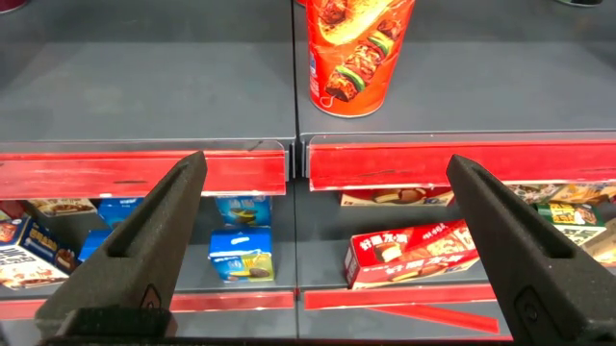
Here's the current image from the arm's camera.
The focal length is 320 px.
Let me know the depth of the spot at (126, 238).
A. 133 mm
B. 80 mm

B

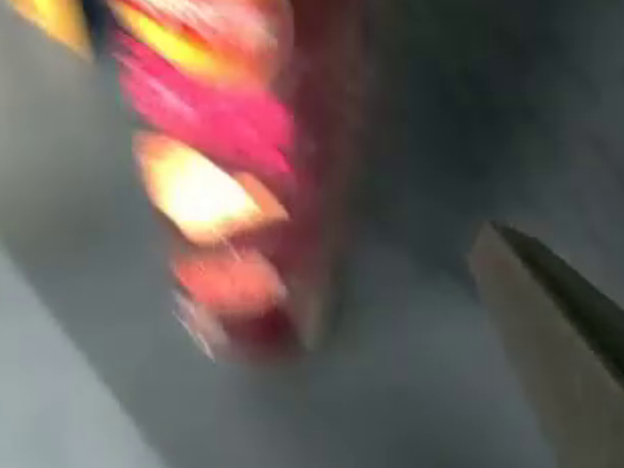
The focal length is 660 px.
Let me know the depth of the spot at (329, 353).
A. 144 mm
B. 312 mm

B

